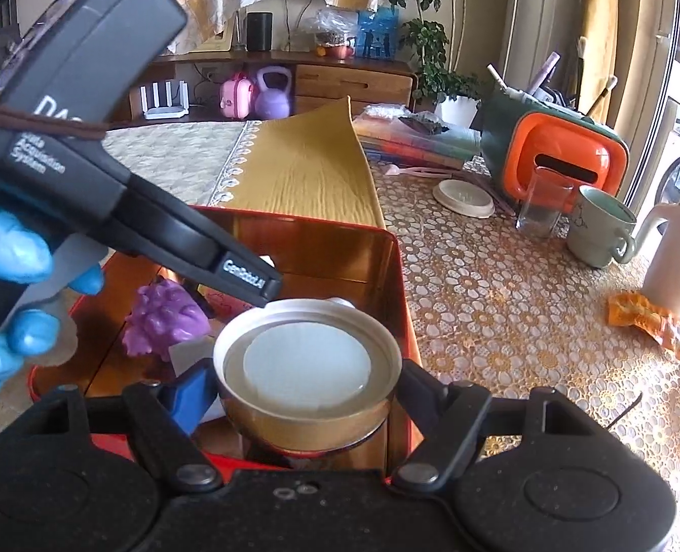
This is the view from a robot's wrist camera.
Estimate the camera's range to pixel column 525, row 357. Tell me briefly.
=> Roughly 26.9 centimeters from the viewpoint.
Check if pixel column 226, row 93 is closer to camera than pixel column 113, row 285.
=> no
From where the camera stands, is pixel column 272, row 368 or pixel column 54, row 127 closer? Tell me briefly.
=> Going with pixel column 54, row 127.
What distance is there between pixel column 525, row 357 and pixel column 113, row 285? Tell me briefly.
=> ~30.3 centimeters
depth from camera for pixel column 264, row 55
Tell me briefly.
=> It's about 152.6 centimeters away.
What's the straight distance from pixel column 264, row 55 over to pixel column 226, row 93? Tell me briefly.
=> The distance is about 26.1 centimeters.
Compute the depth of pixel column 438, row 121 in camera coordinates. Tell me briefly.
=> Looks like 51.7 centimeters.
